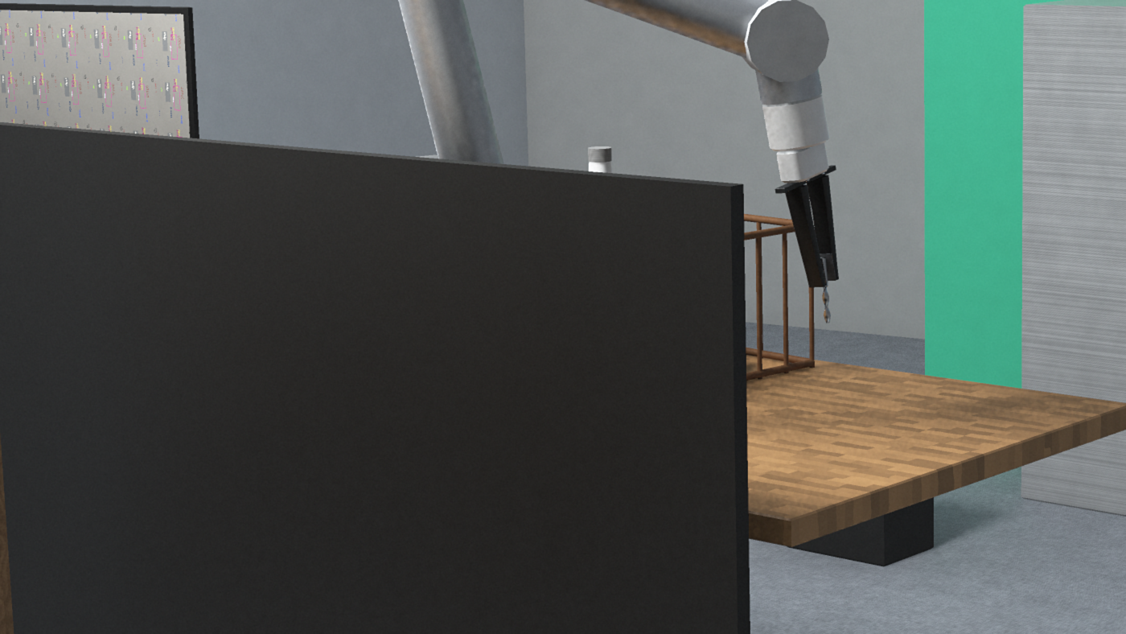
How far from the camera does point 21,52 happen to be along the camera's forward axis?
3.502m

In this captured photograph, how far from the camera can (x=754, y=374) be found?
10.725 ft

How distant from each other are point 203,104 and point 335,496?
354.0cm

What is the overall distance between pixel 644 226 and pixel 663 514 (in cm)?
29.2

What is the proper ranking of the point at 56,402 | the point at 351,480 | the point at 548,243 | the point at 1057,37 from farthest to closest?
the point at 1057,37 → the point at 56,402 → the point at 351,480 → the point at 548,243

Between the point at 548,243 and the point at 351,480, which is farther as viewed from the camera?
the point at 351,480

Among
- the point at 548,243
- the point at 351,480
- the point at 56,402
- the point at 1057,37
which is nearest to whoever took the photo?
the point at 548,243

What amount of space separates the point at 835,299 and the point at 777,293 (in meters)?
0.182

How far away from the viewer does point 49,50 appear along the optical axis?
3.465 meters

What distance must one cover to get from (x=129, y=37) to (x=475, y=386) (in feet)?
2.982

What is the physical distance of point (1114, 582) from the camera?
4.505 meters

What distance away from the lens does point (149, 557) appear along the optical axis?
3.165 meters

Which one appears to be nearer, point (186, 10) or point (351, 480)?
point (351, 480)

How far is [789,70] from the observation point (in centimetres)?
288.1

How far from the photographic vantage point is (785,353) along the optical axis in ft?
10.851

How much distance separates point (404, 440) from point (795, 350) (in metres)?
3.941

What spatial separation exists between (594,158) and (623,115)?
13.117ft

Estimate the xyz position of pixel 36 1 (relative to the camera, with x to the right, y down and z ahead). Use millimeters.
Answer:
(-1205, -723, 5840)

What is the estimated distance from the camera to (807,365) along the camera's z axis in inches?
131.26

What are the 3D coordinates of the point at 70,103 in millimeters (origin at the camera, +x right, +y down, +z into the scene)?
(-667, -289, 3455)

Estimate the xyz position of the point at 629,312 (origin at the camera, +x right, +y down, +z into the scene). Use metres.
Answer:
(0.067, -0.004, 2.560)

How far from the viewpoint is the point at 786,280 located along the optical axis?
129.54 inches

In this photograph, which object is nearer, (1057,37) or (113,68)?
(113,68)
